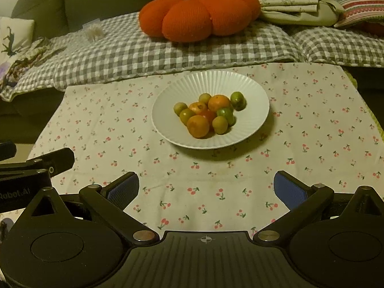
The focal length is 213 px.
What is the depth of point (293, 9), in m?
0.57
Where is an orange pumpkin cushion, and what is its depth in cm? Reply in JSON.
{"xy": [201, 10], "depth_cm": 48.1}
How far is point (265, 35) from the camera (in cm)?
55.6
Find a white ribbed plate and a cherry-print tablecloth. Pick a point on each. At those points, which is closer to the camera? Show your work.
White ribbed plate: pixel (178, 96), depth ≈ 43.0 cm
Cherry-print tablecloth: pixel (306, 130), depth ≈ 35.7 cm
Comparison: 35.7 < 43.0
Closer to the camera: cherry-print tablecloth
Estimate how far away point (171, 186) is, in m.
0.31
